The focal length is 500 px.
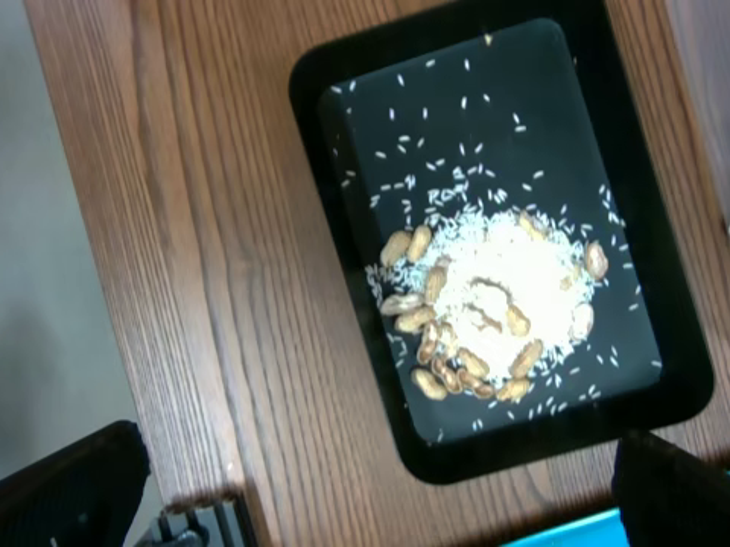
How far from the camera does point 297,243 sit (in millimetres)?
334

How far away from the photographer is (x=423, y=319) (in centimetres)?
31.8

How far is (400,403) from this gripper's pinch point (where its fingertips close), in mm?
239

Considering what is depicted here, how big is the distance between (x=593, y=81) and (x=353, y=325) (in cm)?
21.7

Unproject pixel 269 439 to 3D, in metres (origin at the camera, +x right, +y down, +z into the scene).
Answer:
(-0.065, 0.114, 0.341)

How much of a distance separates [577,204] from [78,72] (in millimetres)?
350

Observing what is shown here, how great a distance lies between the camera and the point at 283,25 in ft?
1.085

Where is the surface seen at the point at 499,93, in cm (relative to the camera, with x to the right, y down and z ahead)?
(8.7, -11.7, 31.7)

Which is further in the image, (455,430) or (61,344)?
(61,344)

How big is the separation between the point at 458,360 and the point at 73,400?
1177 mm

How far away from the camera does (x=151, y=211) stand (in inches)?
13.56

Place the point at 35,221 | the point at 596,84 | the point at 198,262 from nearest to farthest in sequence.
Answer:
the point at 596,84
the point at 198,262
the point at 35,221

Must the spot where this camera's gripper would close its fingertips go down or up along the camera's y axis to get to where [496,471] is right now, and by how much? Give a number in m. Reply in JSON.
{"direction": "down", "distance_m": 0.091}

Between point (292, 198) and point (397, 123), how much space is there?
0.279ft

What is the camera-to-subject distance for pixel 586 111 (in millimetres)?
312

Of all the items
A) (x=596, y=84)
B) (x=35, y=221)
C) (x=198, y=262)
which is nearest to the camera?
(x=596, y=84)

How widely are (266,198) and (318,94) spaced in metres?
0.076

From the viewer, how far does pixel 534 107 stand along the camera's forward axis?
31.5 cm

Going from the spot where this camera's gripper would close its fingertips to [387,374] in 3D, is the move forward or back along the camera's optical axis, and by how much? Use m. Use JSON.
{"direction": "forward", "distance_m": 0.228}

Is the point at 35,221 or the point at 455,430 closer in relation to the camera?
the point at 455,430

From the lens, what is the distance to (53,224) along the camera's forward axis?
118.3 cm

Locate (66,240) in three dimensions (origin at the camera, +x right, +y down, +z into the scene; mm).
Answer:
(-703, -77, 1180)

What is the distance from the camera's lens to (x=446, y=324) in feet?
1.039

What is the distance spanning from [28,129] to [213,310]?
1149 millimetres

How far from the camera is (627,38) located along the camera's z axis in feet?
1.017

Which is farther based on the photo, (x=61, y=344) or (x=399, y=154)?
(x=61, y=344)

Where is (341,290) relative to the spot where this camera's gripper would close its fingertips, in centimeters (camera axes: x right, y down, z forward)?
(-1.8, -2.2, 23.8)
